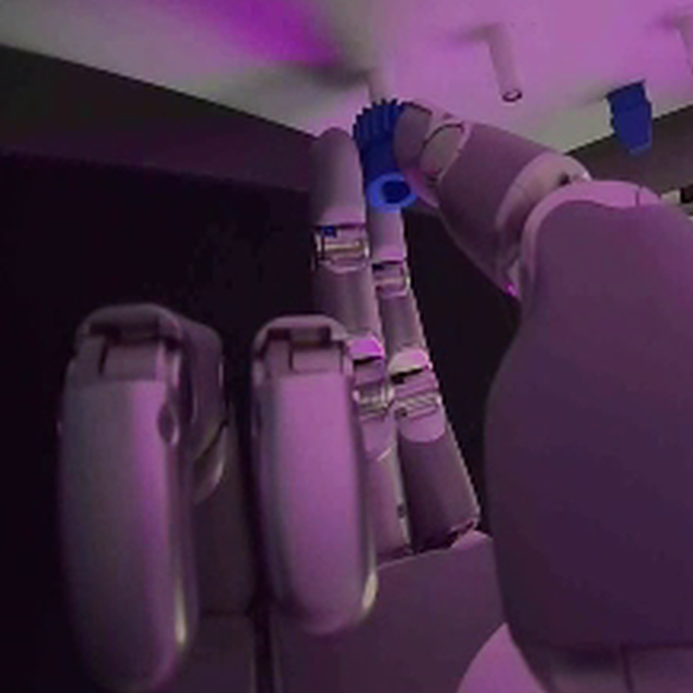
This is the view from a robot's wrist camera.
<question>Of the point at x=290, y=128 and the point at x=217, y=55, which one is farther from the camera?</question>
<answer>the point at x=290, y=128</answer>
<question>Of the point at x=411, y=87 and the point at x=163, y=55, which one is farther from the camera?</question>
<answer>the point at x=411, y=87</answer>
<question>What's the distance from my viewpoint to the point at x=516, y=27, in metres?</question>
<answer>0.111 metres</answer>
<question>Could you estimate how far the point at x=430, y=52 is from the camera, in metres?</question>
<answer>0.121 metres</answer>
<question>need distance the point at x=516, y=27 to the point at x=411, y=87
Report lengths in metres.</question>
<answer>0.041 metres</answer>
